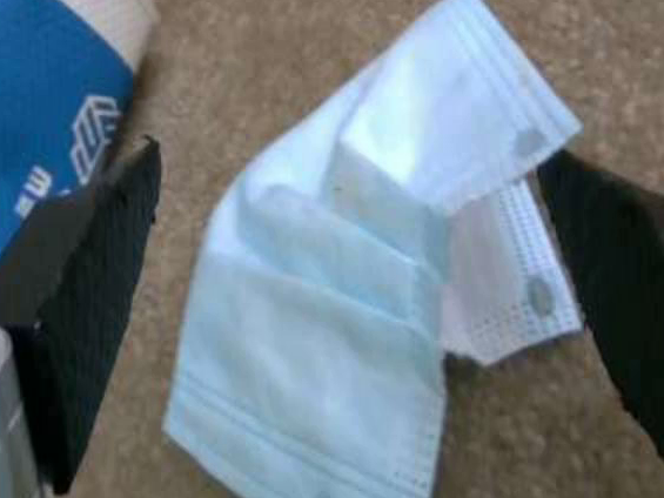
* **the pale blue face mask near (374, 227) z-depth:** 12.7 cm
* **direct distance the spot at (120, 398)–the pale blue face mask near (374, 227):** 10.4 cm
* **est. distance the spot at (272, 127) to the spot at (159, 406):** 8.1 cm
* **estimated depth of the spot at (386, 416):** 12.2 cm
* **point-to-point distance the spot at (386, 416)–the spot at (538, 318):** 4.5 cm
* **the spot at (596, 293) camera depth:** 11.5 cm
